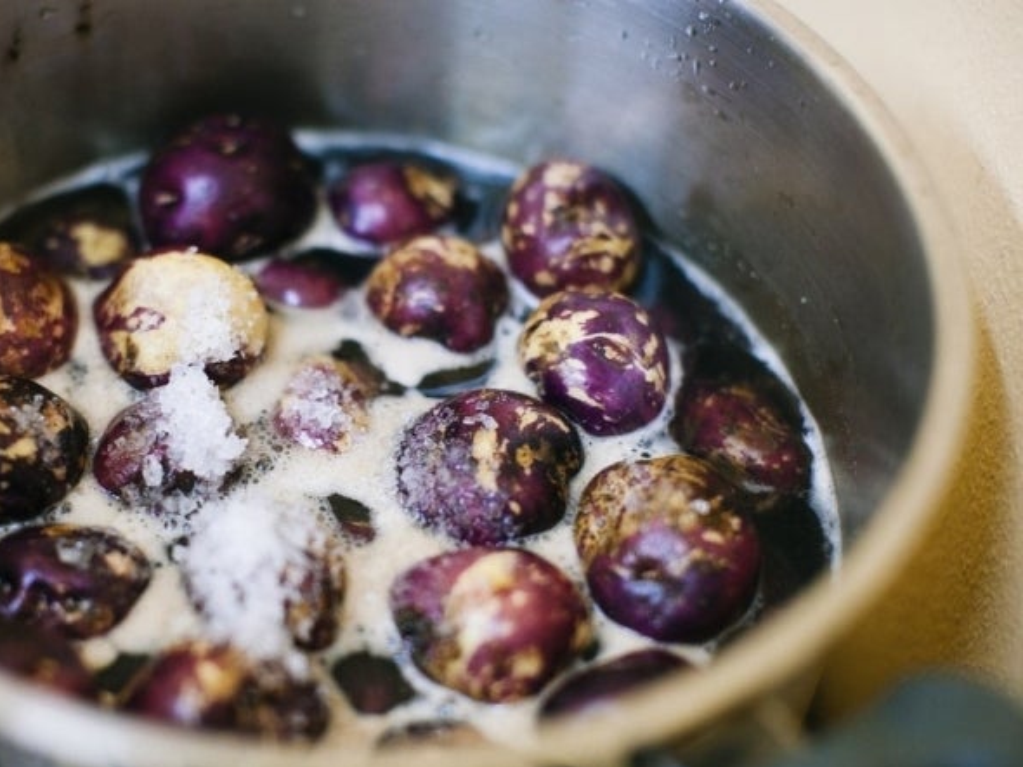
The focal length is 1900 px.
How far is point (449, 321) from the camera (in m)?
0.512
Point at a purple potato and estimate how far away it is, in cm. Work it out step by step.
Pixel: (489, 622)
Edge pixels: (390, 604), (592, 637)
Size in the image = √((592 − 390)² + (637 − 604)²) = 205 px
True size ≈ 4.6 cm
Distance = focal length × true size ÷ size in the image = 1900 × 4.6 ÷ 205 = 42.6 cm
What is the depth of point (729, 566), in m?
0.438
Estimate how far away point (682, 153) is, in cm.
53.5
